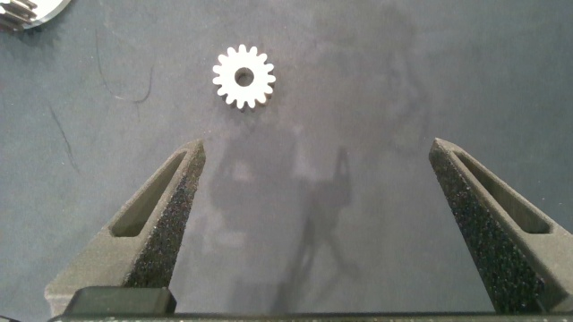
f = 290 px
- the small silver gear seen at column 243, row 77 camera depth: 10 inches
